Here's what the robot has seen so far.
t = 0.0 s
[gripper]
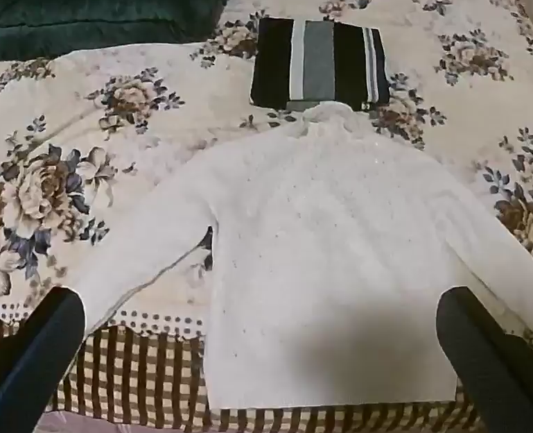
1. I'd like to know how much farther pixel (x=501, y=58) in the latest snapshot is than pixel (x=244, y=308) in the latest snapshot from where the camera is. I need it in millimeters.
244 millimetres
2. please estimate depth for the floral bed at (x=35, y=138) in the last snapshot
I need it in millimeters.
834 millimetres
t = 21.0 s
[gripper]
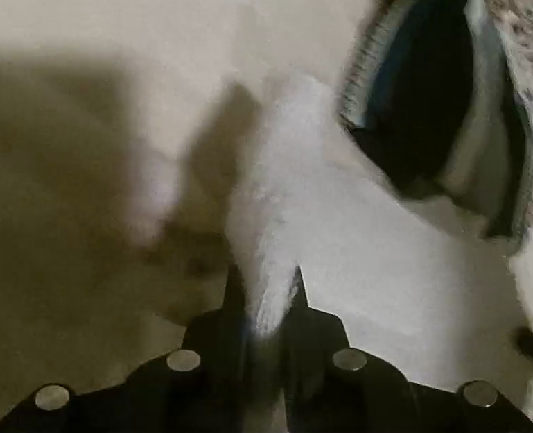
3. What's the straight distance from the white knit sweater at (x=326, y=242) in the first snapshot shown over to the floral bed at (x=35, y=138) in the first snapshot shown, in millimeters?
660 millimetres
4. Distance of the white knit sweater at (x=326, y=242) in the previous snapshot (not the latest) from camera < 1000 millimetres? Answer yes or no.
yes
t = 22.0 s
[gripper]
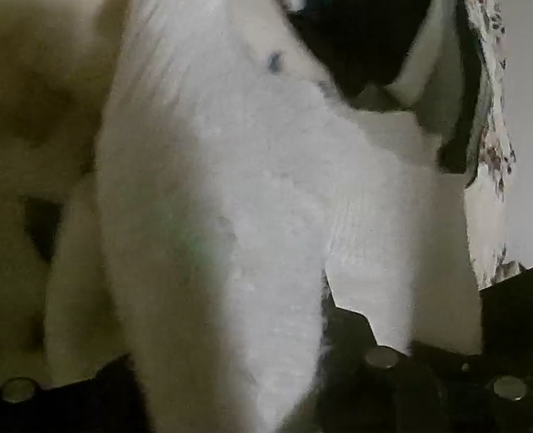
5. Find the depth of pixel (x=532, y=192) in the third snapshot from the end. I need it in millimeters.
775 millimetres
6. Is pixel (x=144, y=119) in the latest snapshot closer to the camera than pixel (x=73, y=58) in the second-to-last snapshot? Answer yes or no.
yes
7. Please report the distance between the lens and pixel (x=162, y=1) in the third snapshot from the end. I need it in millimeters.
884 millimetres
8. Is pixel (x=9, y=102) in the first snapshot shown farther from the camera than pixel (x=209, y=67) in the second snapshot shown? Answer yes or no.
yes
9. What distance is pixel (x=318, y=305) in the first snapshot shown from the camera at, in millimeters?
694 millimetres
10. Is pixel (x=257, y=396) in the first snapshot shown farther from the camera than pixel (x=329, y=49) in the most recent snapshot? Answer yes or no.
yes
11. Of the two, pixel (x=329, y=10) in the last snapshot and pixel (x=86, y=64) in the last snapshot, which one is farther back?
pixel (x=329, y=10) in the last snapshot
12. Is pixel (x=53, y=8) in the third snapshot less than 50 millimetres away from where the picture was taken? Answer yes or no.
no
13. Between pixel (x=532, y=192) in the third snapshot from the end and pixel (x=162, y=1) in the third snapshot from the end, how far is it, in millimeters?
940 millimetres
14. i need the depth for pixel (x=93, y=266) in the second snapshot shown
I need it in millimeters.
140 millimetres
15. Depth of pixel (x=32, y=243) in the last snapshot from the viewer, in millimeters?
110 millimetres
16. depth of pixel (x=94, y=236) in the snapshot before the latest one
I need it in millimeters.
142 millimetres
